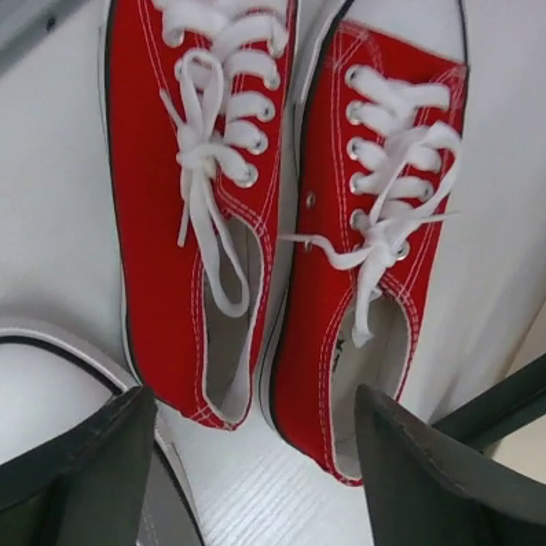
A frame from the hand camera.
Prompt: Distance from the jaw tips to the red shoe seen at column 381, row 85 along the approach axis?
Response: 0.154 m.

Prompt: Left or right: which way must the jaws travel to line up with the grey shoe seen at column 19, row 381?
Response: Left.

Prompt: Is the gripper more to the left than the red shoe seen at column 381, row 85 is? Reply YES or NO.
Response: YES.

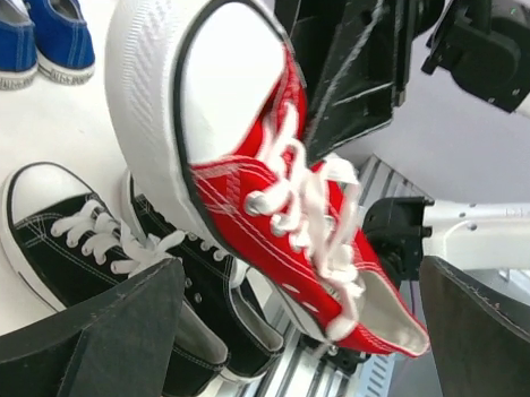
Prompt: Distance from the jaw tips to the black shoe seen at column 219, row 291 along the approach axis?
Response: 0.116 m.

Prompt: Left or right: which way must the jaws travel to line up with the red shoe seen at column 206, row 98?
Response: Left.

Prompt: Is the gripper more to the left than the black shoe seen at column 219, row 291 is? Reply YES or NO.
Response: NO.

